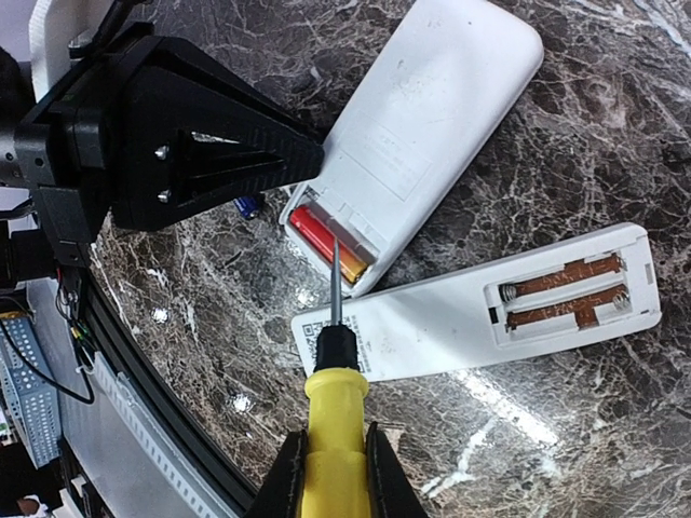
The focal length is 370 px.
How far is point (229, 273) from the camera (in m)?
0.21
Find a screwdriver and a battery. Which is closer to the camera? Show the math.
Screwdriver: at (335, 493), depth: about 6.6 cm
Battery: at (303, 220), depth: about 15.9 cm
Comparison: 6.6 < 15.9
Answer: screwdriver
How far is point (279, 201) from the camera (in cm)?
18.8
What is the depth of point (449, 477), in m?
0.15
